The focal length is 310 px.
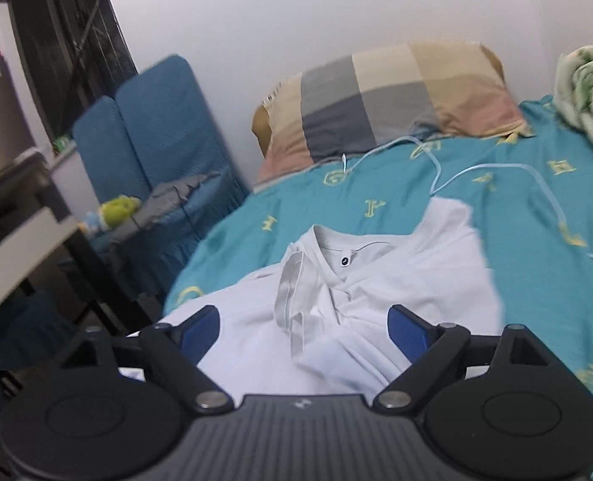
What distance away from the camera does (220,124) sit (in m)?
1.13

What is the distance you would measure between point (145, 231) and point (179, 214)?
123 millimetres

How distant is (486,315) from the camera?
0.21 metres

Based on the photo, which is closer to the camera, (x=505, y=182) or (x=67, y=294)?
(x=505, y=182)

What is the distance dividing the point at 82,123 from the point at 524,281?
1581mm

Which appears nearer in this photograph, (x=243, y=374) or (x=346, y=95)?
(x=243, y=374)

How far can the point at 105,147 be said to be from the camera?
111.5cm

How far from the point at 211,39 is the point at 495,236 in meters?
1.11

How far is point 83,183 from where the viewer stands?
137.6 centimetres

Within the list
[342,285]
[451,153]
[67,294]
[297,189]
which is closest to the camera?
[342,285]

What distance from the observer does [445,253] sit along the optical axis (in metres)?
0.28

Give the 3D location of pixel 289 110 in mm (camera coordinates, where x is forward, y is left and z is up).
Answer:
(827, 22, 366)

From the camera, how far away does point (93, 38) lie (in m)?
1.04

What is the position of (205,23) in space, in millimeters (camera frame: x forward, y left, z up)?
(907, 338, 794)

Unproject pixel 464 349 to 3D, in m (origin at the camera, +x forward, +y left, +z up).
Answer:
(0.077, -0.048, -0.032)

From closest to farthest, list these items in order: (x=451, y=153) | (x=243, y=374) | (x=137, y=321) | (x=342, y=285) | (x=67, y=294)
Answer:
1. (x=243, y=374)
2. (x=342, y=285)
3. (x=451, y=153)
4. (x=137, y=321)
5. (x=67, y=294)

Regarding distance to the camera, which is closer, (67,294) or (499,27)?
(499,27)

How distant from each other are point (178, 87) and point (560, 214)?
48.14 inches

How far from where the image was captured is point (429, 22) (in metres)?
0.76

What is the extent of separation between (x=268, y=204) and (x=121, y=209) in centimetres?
65.3

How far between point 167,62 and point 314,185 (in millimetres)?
867

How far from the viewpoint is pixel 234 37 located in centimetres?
92.2

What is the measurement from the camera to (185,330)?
0.328 feet
